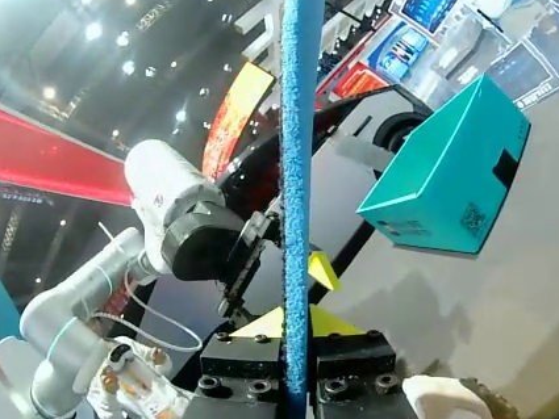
### How far is the spot at (263, 87) from me, looking through this camera?
6.59m

### Is it the spot at (379, 91) or the spot at (247, 96) that's closer to the camera?
The spot at (379, 91)

### What is the depth value of the spot at (120, 38)?
4.11m

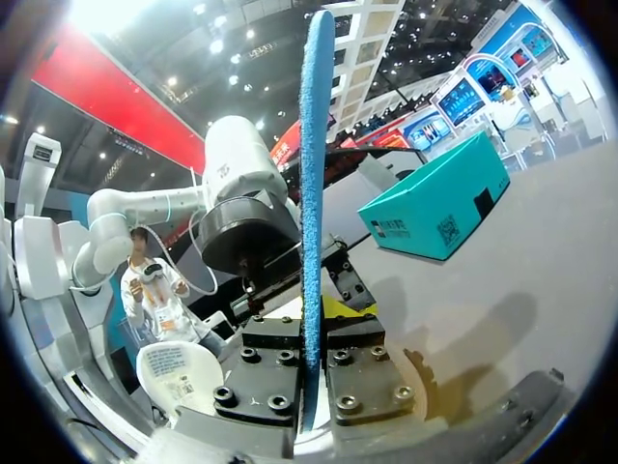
### How far is the spot at (346, 74) from me, looking through this camera?
5.66m

### Is it the spot at (344, 159) or the spot at (391, 204) that's closer to the camera?
The spot at (391, 204)

### What is the depth value of the spot at (183, 254)?
2.53m

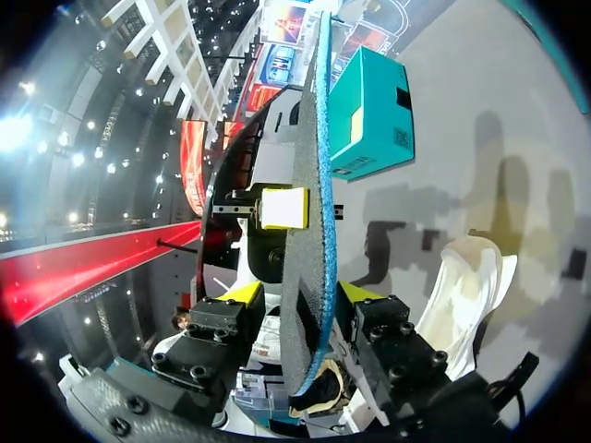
### How far is the spot at (155, 337) from me, looking through this camera?
4.84m

### Is it the spot at (168, 256) or the spot at (149, 182) that's closer to the camera?
The spot at (149, 182)

### What is the depth value of the spot at (427, 307)?
0.19m

